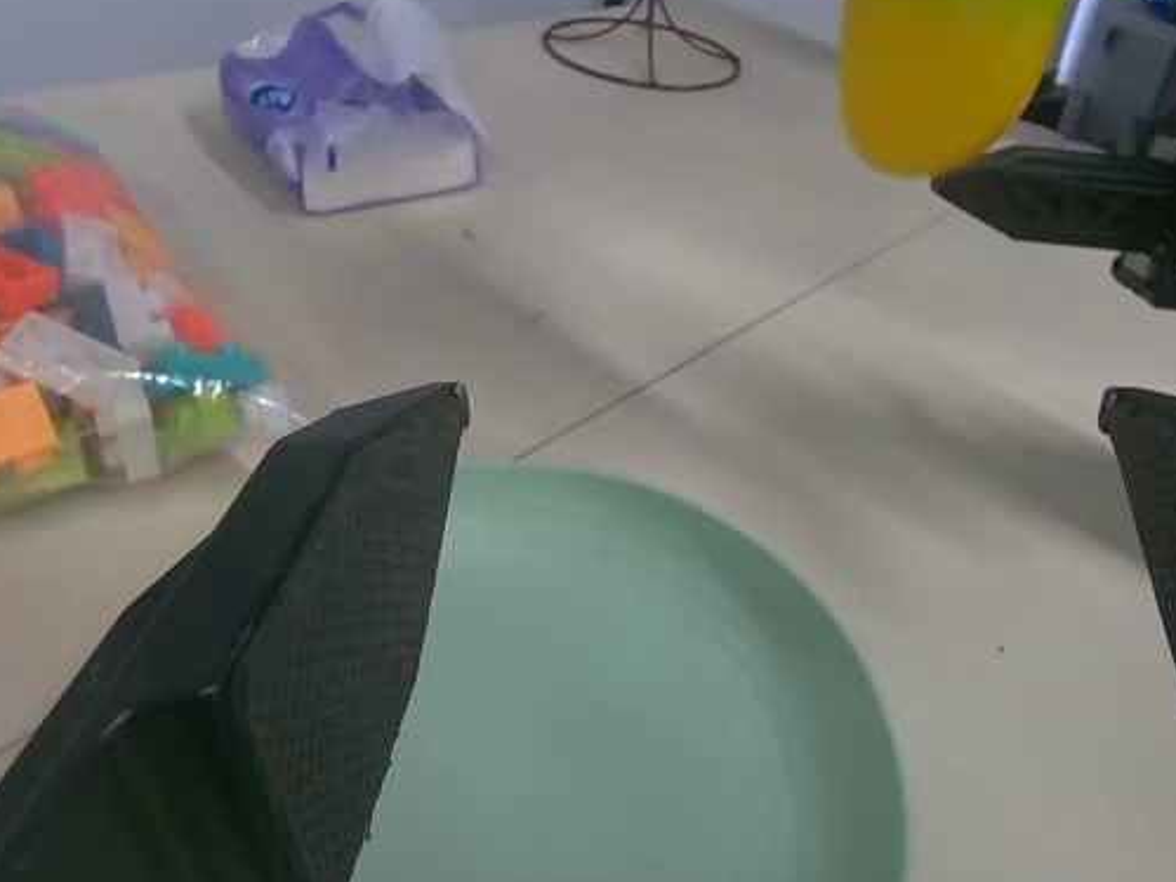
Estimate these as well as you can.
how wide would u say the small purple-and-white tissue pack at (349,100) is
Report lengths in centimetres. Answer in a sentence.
The small purple-and-white tissue pack at (349,100) has a width of 10.0 cm.
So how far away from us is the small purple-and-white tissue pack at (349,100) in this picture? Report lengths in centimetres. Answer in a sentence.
In this image, the depth of the small purple-and-white tissue pack at (349,100) is roughly 43.9 cm.
